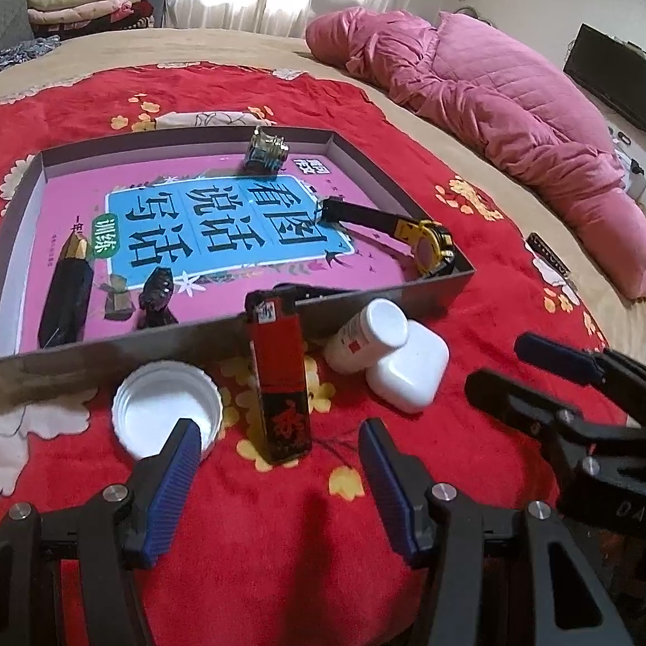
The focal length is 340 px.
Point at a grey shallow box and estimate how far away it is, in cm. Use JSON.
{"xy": [229, 331], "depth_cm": 15.6}
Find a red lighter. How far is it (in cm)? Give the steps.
Pixel: (280, 387)
Endpoints: (256, 377), (305, 373)
Size in pixels = √((305 − 256)² + (377 − 373)²) = 49 px
Physical size ≈ 2.2 cm
Distance from the camera = focal length × physical size / size in pixels = 340 × 2.2 / 49 = 15.3 cm
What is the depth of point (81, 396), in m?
0.147
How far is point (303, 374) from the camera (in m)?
0.150
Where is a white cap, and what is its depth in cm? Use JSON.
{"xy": [165, 407], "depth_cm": 14.9}
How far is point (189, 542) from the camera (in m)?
0.118
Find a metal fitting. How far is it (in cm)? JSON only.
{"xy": [266, 151], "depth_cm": 25.9}
